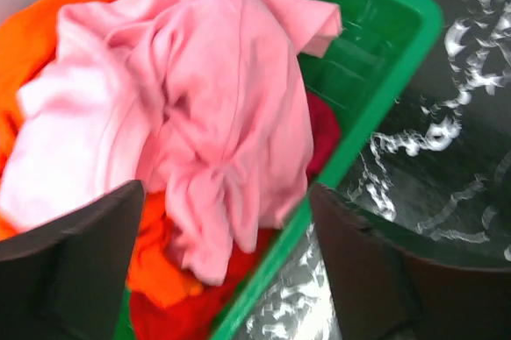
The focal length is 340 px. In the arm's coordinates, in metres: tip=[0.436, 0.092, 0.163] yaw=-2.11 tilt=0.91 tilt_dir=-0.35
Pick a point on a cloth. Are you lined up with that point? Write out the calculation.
Cloth: at (201, 128)
Spot straight below the gripper: (253, 181)
Offset right in the picture ≈ -0.028 m
Offset up in the picture ≈ 0.032 m
Picture right, in the arm's axes = (cos(yaw), sin(yaw)) = (cos(-2.11), sin(-2.11)) = (-0.513, -0.858)
Picture up, in the arm's axes = (-sin(yaw), cos(yaw)) = (0.858, -0.513)
Move = offset right × picture right + offset up × picture up = -0.028 × (-0.513, -0.858) + 0.032 × (0.858, -0.513) = (0.042, 0.008) m
Target = tip + move = (0.436, 0.092) + (0.042, 0.008) = (0.478, 0.100) m
Distance to move = √(0.042² + 0.008²) = 0.043 m
Lined up (within 0.02 m)? 0.043 ≥ 0.02, so no
